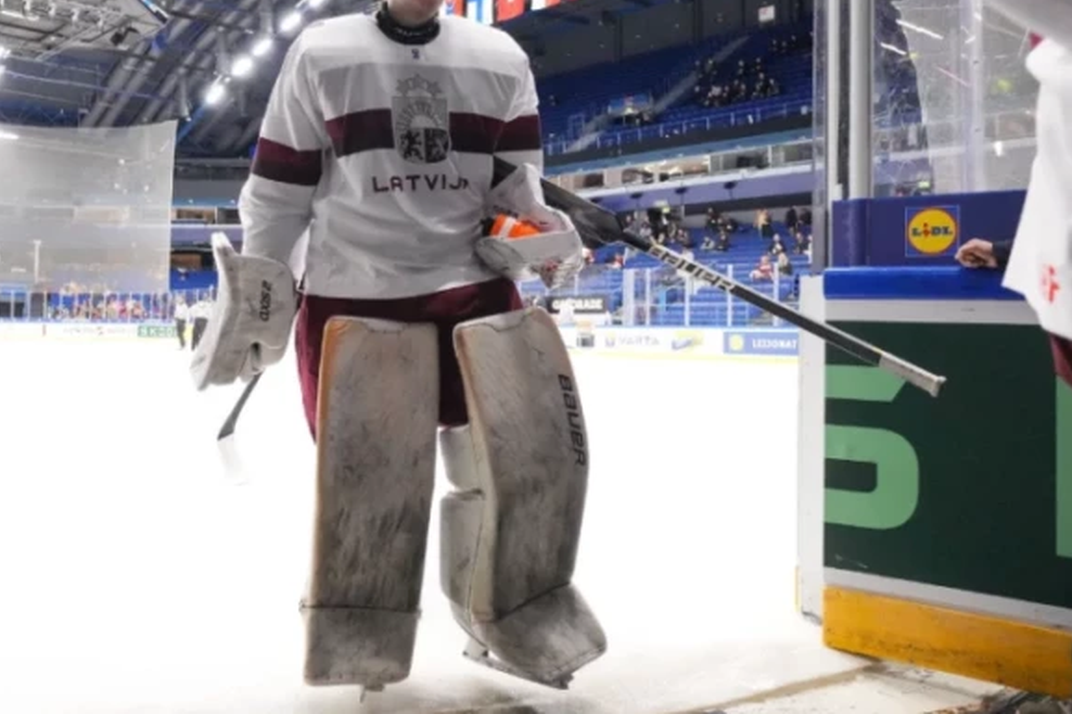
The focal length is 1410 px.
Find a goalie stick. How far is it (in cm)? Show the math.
Position in the image: (614, 234)
Opposite edges: (492, 171), (941, 386)
Apparent span = sqrt((941 - 492)^2 + (386 - 171)^2) = 498 px
True span ≈ 123.4 cm
Depth = focal length * true span / apparent span = 1410 * 123.4 / 498 = 349.4 cm
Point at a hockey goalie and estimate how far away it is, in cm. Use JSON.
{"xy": [414, 323], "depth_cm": 318.0}
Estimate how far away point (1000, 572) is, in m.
3.178
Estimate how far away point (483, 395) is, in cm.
302.5
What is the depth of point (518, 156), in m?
3.445
